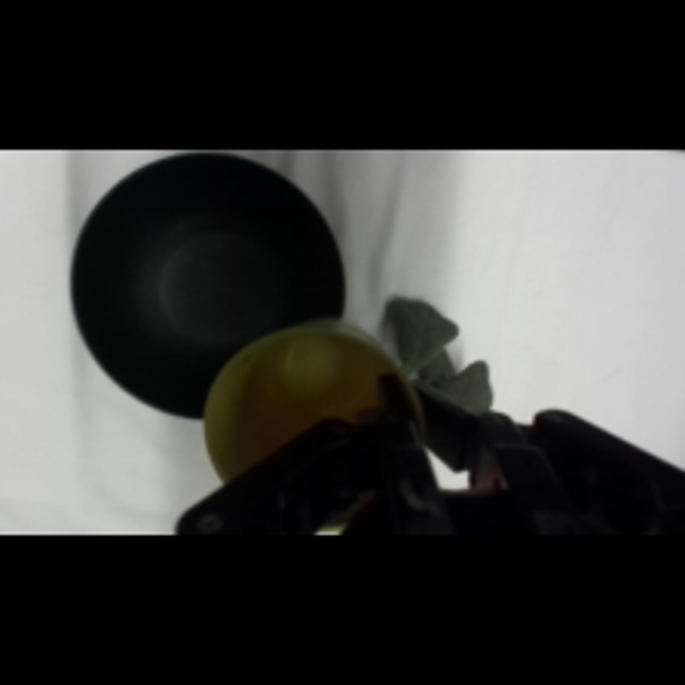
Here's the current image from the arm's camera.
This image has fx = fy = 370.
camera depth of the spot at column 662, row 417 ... 468 mm.
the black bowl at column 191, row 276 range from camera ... 294 mm.
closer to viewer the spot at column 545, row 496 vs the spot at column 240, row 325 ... The spot at column 545, row 496.
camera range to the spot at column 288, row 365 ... 191 mm.
